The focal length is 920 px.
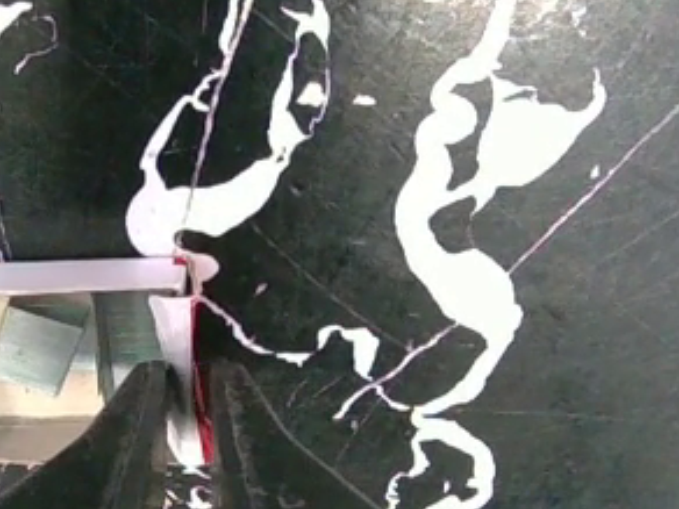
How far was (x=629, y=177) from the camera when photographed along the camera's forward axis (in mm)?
138

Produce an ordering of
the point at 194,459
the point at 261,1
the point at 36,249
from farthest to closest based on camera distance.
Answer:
1. the point at 194,459
2. the point at 36,249
3. the point at 261,1

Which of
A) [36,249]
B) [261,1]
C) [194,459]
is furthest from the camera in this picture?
[194,459]

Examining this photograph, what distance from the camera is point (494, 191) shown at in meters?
0.138

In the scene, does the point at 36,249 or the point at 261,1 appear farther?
the point at 36,249

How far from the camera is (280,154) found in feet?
0.429

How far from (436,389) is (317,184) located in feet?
0.155

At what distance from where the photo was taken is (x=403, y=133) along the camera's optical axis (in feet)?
0.429

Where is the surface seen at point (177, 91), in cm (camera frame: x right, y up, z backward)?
(-2.2, 2.2, -12.3)

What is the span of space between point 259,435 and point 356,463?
67 mm

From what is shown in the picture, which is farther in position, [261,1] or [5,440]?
[5,440]

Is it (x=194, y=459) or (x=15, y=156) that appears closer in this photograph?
(x=15, y=156)

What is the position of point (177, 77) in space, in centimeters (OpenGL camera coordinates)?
(-2.2, 2.4, -12.2)

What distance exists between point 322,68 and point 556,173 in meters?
0.038

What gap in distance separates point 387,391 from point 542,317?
29mm

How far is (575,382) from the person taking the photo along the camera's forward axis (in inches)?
6.39

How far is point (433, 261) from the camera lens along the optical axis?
144 mm

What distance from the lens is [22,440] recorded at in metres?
0.157

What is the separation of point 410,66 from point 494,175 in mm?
22

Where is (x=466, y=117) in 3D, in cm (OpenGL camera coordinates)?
(1.7, 1.9, -13.0)

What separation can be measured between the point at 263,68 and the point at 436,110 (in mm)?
24

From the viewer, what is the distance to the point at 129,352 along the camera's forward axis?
147 millimetres

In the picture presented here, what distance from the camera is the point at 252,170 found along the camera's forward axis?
13.2cm
